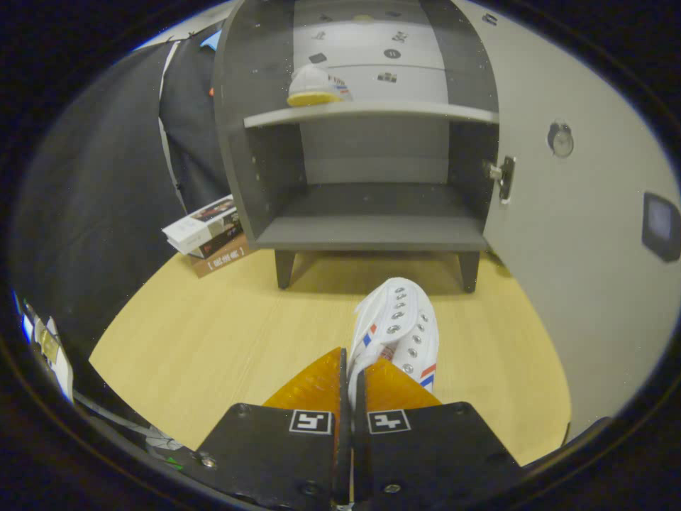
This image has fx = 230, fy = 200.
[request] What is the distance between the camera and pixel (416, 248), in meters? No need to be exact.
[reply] About 0.30 m
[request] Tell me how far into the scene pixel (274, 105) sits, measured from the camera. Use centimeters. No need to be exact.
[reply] About 32 cm
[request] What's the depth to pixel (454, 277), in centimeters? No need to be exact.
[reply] About 43 cm
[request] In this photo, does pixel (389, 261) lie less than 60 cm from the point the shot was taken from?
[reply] Yes
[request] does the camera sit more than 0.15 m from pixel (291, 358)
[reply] Yes
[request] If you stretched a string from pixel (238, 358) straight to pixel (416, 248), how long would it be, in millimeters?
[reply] About 318 mm
